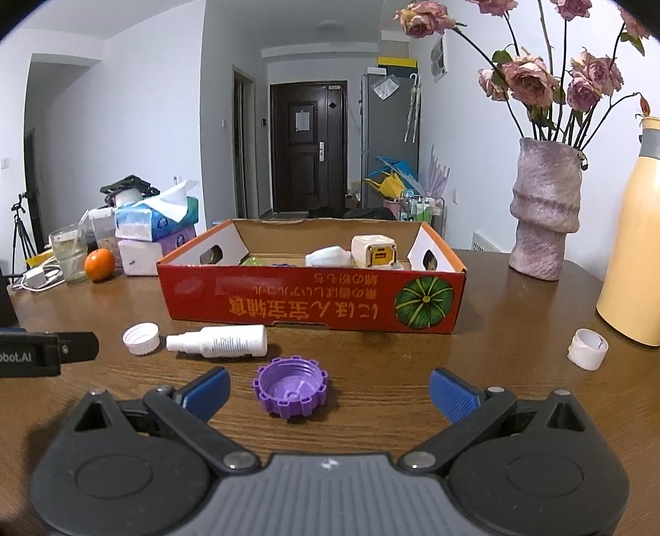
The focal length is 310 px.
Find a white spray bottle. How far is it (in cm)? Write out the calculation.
Position in the image: (220, 340)
Endpoints: (216, 326), (216, 358)
Size in pixels = 358 − 326 = 32 px
Physical size ≈ 2.8 cm
Depth = focal length × physical size / size in pixels = 310 × 2.8 / 32 = 27.1 cm
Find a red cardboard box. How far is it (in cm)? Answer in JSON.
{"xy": [313, 296], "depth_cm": 29.5}
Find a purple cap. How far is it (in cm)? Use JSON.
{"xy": [290, 386], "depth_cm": 23.0}
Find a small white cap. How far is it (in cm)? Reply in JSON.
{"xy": [587, 349], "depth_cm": 22.7}
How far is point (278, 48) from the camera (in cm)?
333.1
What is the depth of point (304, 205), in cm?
462.1
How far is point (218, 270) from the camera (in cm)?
29.0
